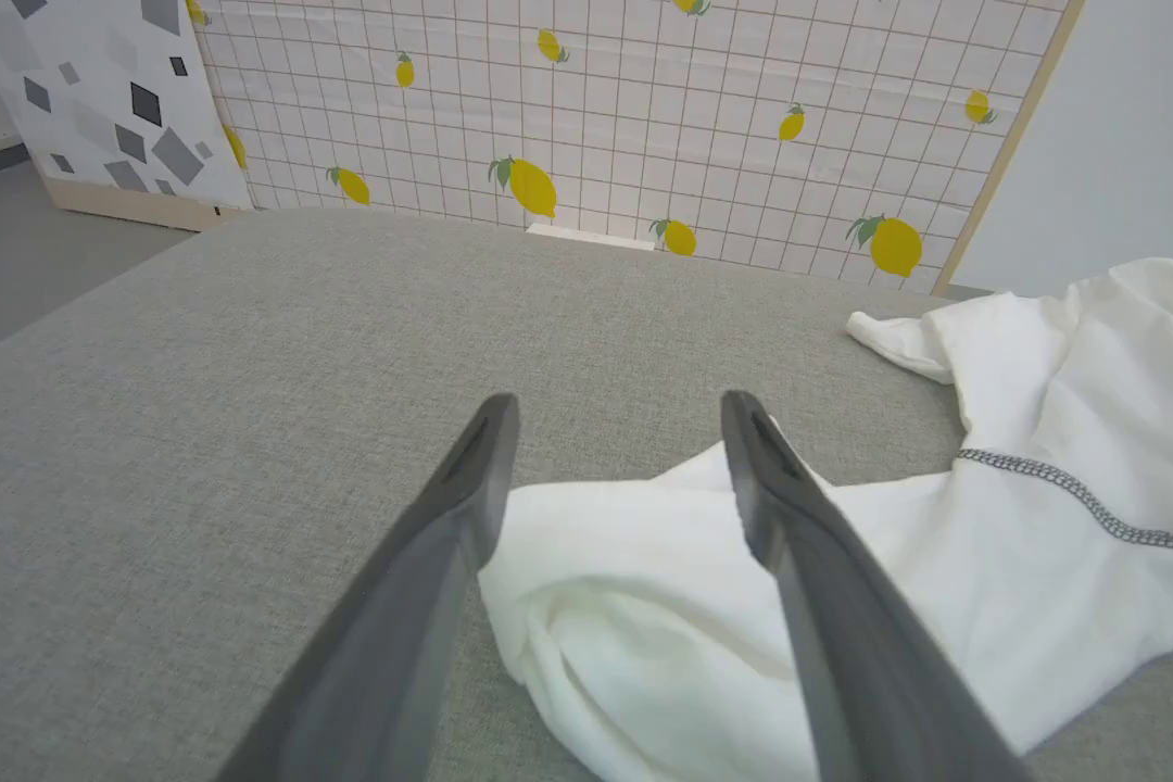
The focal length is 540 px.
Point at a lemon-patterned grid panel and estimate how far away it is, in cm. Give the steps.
Position in the image: (604, 110)
Endpoints: (244, 146), (1004, 146)
Size in the image = 1004 − 244 = 760 px
Physical size ≈ 124.8 cm
Depth = focal length × physical size ÷ size in the image = 540 × 124.8 ÷ 760 = 88.7 cm
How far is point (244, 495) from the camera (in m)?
0.200
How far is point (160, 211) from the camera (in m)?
1.111
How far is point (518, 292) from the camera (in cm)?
32.8
